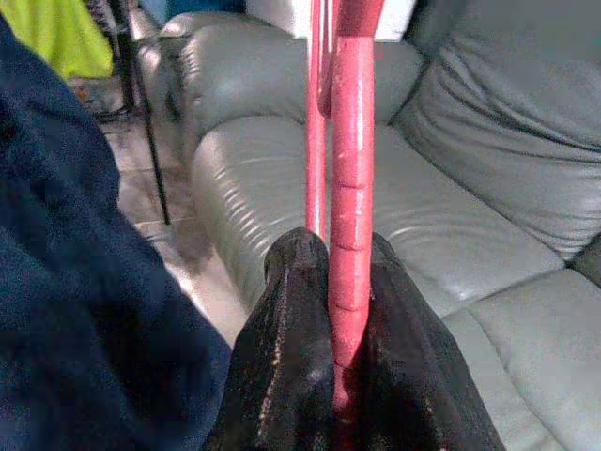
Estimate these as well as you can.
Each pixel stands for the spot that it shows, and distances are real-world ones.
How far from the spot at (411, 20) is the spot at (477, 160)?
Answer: 45.5 centimetres.
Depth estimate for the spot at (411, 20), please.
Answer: 97.7 centimetres.
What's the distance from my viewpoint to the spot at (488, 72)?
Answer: 75.9 centimetres.
